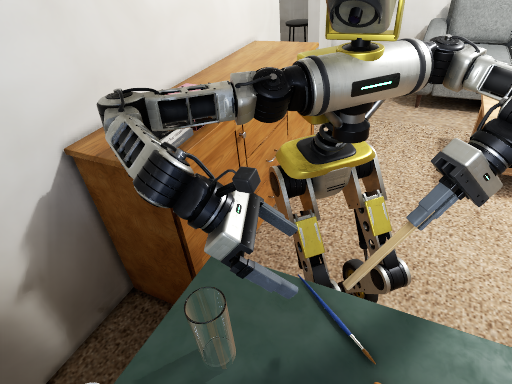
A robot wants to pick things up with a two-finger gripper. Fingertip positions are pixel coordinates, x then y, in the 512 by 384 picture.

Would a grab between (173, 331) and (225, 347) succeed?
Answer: No

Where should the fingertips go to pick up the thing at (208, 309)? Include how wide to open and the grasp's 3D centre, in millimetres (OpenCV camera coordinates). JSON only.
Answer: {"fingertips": [[181, 325], [234, 306]], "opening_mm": 86, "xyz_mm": [-74, 194, 523]}

